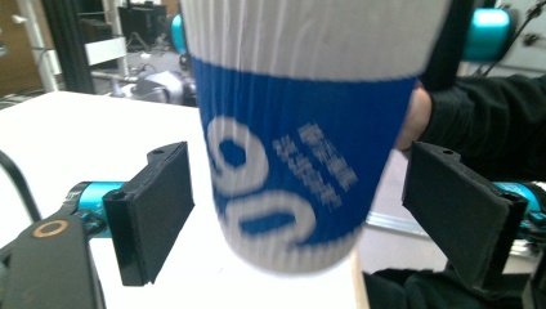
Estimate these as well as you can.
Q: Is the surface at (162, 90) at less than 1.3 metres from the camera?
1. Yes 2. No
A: 2
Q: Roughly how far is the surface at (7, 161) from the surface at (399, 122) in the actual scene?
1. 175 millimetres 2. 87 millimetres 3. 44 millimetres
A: 1
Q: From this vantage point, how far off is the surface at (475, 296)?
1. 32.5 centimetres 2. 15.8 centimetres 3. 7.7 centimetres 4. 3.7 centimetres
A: 1
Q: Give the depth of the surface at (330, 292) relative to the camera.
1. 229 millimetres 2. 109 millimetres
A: 1
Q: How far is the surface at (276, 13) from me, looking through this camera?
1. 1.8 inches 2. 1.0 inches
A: 1
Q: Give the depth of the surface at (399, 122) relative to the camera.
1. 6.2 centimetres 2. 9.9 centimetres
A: 1
